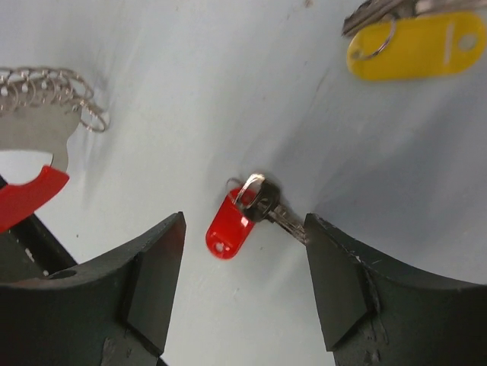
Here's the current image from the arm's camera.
So, are my fingers currently left of the yellow-tagged key? Write 1 for yes and 0 for no. 1
does moving the red tag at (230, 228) to the yellow-tagged key mean bringing it closer to the camera or farther from the camera? closer
Toward the red tag, does the yellow-tagged key need to move up or down in the image? down
For the red tag to end up at the yellow-tagged key, does it shift right or left? right
